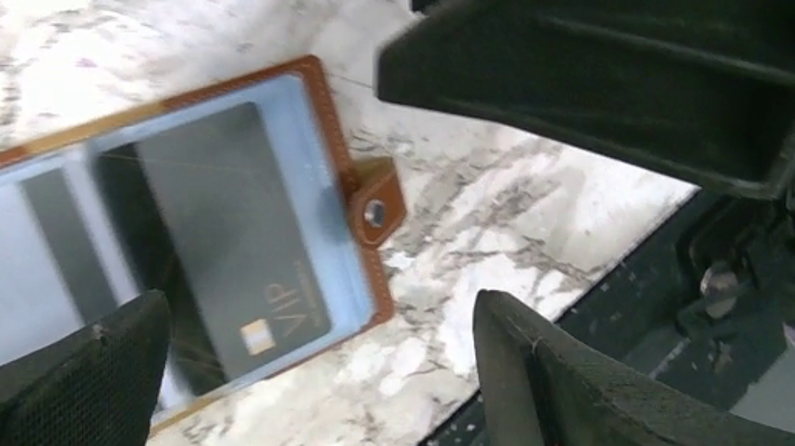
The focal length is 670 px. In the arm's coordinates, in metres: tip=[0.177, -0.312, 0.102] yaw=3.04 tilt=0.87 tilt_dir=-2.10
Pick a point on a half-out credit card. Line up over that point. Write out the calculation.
Half-out credit card: at (204, 219)
Where the gripper would land: (221, 254)
Gap right in the picture: about -0.005 m
Gap up in the picture: about 0.012 m
Picture right, in the arm's axes = (cos(yaw), sin(yaw)) = (cos(3.04), sin(3.04)) = (-0.995, 0.101)
Picture up, in the arm's axes = (-sin(yaw), cos(yaw)) = (-0.101, -0.995)
Move = gap right * picture right + gap up * picture up = -0.005 * (-0.995, 0.101) + 0.012 * (-0.101, -0.995) = (0.004, -0.012) m
New position = tip + move = (0.177, -0.312) + (0.004, -0.012) = (0.181, -0.324) m
Length of the move = sqrt(0.004^2 + (-0.012)^2) = 0.013 m
Lined up already (within 0.02 m)? 0.013 < 0.02, so yes
